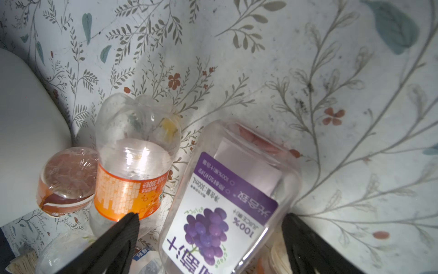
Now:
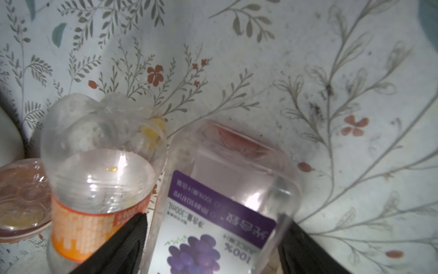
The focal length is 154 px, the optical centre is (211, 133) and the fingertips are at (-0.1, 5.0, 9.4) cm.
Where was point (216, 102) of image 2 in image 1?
[221, 100]
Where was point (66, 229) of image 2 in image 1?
[106, 191]
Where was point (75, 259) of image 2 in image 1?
[110, 218]
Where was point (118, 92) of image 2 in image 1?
[146, 95]
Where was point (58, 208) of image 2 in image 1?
[103, 174]
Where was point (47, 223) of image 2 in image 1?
[88, 197]
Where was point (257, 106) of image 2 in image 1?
[253, 103]
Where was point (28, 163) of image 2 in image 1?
[77, 150]
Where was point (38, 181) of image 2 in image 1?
[83, 165]
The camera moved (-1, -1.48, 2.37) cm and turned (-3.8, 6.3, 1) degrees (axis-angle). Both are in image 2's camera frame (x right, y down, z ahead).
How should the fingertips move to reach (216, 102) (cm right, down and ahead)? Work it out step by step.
In image 1: (221, 100)
Lens distortion: small
Without the rotation = (221, 100) rotated by (3.8, -6.3, -1) degrees = (203, 89)
Shift in x = 203 - 216 = -13 px
Pixels from centre = 203 - 211 = -8 px
Depth = (focal length * move right - pixels from centre * move ahead) / shift = (154 * (-1) - (-8) * 2.37) / (-13) = (-154 - (-18.96)) / (-13) = -135.04 / (-13) = 10.4 cm
Right of the camera = (x - centre x) * depth / focal length = (216 - 211) * 10.4 / 154 = 0.3 cm
Down from the camera = (y - centre y) * depth / focal length = (102 - 133) * 10.4 / 154 = -2.1 cm
From the fingertips = (right, down, depth) - fingertips = (0.3, -2.1, 10.4) - (-0.1, 5.0, 9.4) = (0.4, -7.1, 1.0) cm
Between the fingers? no
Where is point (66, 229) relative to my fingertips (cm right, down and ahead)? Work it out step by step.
In image 1: (106, 191)
Lens distortion: small
Without the rotation = (106, 191) rotated by (3.8, -6.3, -1) degrees = (83, 186)
Shift in y = 186 - 229 = -43 px
Pixels from centre = 186 - 133 = 53 px
Depth = (focal length * move down - pixels from centre * move ahead) / shift = (154 * (-1.48) - 53 * 2.37) / (-43) = (-227.92 - 125.61) / (-43) = -353.53 / (-43) = 8.2 cm
Right of the camera ~ -7.8 cm
Down from the camera ~ 4.8 cm
From the fingertips = (right, down, depth) - fingertips = (-7.8, 4.8, 8.2) - (-0.1, 5.0, 9.4) = (-7.7, -0.2, -1.2) cm
Between the fingers? no
